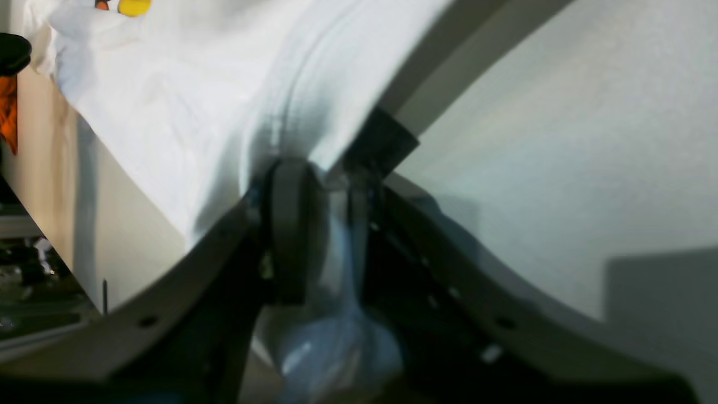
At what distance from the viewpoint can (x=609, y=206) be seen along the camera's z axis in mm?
87

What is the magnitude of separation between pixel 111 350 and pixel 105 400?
0.046ft

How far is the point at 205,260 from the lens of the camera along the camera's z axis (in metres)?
0.07

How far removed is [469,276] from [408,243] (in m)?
0.02

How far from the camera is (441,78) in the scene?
0.11 m

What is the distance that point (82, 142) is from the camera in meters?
0.33

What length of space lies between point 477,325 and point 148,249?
0.796ft

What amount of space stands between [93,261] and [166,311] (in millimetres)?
354

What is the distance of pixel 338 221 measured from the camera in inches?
3.75

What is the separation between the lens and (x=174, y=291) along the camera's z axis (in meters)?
0.06

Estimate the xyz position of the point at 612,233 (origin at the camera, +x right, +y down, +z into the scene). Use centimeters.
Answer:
(6.2, 0.8, 8.7)

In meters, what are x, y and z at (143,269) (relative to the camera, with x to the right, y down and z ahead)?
(-0.158, 0.049, 0.245)

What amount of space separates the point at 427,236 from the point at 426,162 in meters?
0.04

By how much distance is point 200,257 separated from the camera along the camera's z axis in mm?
73

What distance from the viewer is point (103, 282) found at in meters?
0.31

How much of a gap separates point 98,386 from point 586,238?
0.337ft

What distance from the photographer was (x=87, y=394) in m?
0.04

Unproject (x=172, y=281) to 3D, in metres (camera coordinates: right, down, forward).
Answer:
(-0.036, 0.016, 0.066)
